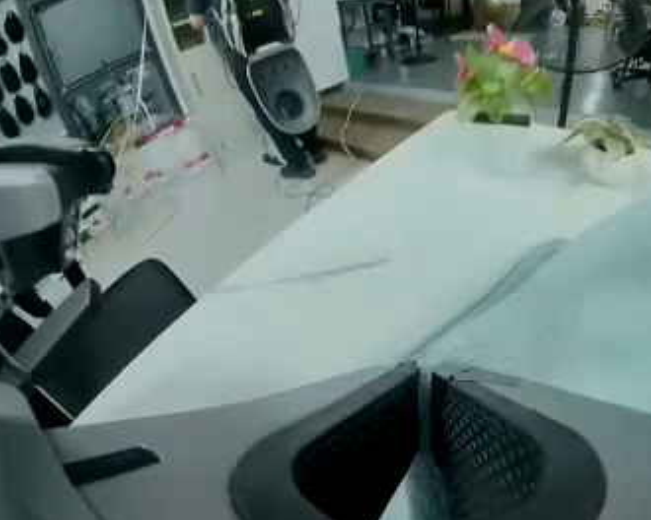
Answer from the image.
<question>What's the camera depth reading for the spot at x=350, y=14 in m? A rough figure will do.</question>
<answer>2.5</answer>
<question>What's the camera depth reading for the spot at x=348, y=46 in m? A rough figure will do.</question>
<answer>2.5</answer>
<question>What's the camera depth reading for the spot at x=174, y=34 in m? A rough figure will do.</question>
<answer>1.7</answer>
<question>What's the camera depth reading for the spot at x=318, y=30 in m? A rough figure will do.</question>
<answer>2.2</answer>
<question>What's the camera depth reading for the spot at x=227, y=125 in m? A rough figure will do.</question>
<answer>2.3</answer>
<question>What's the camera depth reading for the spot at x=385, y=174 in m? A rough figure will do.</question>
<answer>0.3</answer>
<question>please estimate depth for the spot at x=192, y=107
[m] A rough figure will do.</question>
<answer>2.1</answer>
